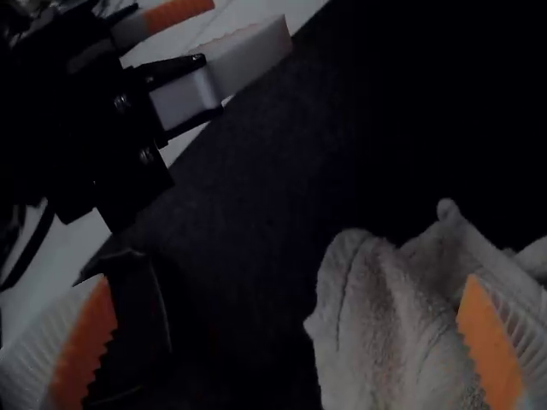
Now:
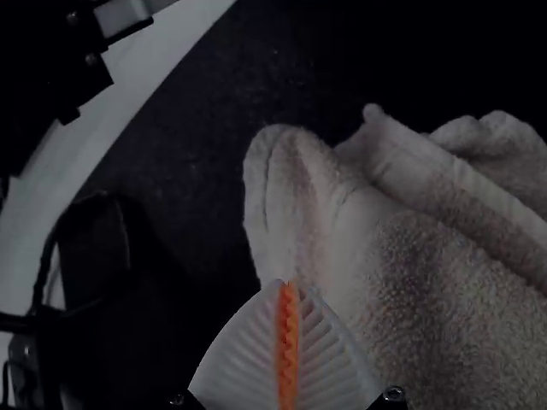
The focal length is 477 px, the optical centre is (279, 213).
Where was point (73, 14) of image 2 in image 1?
[123, 98]
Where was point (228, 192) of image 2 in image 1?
[280, 275]
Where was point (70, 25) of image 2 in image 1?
[120, 113]
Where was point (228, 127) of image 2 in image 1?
[278, 200]
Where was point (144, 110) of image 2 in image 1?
[178, 163]
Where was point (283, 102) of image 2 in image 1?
[341, 180]
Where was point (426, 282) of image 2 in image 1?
out of view
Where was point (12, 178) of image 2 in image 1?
[29, 208]
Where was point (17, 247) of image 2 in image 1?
[36, 284]
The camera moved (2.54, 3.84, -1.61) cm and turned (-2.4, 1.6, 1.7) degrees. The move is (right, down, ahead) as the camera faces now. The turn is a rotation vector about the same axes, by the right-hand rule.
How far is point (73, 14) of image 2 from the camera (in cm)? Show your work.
Same point in image 1: (123, 98)
Lens distortion: too large to triangulate
Estimated depth ≈ 15.6 cm
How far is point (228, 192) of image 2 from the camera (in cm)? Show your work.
Same point in image 1: (280, 275)
Lens distortion: small
With the camera's turn undone = (280, 275) rotated by (2.4, -1.6, -1.7) degrees = (268, 255)
Disparity in y = 255 − 192 = 63 px
Pixels from centre = 255 − 213 = 42 px
Depth = (focal length × move down − pixels from centre × move ahead) / disparity = (477 × 3.84 − 42 × (-1.61)) / 63 = (1831.68 − (-67.62)) / 63 = 1899.3 / 63 = 30.1 cm
